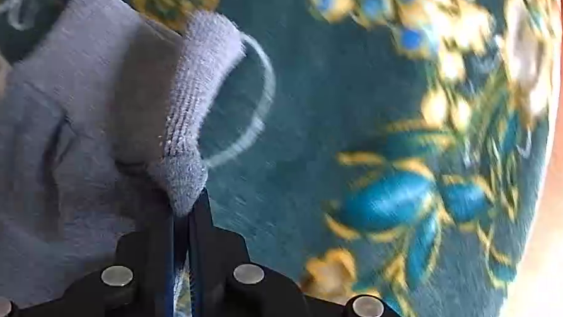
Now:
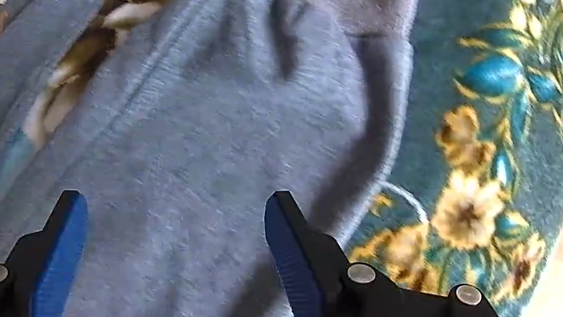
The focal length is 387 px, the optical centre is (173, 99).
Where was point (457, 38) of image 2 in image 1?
[335, 153]
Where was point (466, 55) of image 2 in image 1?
[347, 177]
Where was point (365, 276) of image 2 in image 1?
on the gripper
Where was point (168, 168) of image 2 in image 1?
out of view
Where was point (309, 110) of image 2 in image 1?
hidden
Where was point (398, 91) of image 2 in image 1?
hidden
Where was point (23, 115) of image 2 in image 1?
out of view
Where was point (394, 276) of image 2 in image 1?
out of view
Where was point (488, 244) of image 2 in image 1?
out of view
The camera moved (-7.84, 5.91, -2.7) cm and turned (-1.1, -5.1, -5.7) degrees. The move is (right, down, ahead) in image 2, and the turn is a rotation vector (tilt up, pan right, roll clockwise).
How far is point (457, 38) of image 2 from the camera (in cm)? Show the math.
Same point in image 1: (335, 153)
Lens distortion: too large to triangulate
Depth ≈ 16.5 cm
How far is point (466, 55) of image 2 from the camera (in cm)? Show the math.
Same point in image 1: (347, 177)
Lens distortion: too large to triangulate
Depth ≈ 16.1 cm
